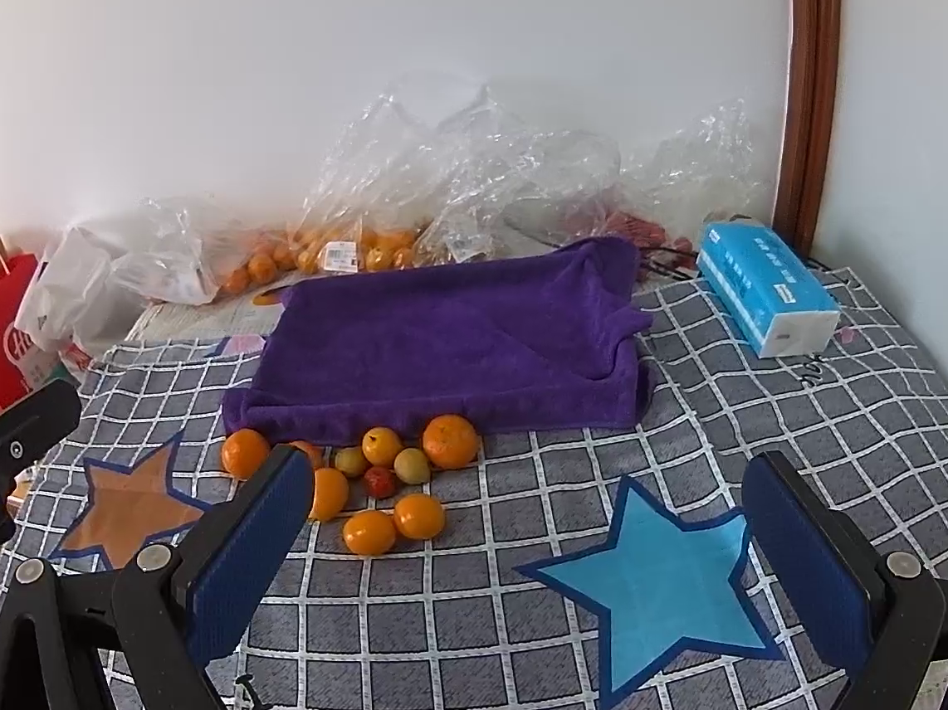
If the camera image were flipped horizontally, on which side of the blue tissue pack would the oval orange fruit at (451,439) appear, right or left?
right
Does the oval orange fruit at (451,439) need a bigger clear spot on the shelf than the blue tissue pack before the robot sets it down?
no
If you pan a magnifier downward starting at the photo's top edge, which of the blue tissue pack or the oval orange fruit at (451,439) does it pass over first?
the blue tissue pack
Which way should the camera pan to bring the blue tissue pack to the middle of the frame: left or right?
right
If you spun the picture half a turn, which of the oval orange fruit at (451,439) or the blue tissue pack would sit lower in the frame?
the blue tissue pack
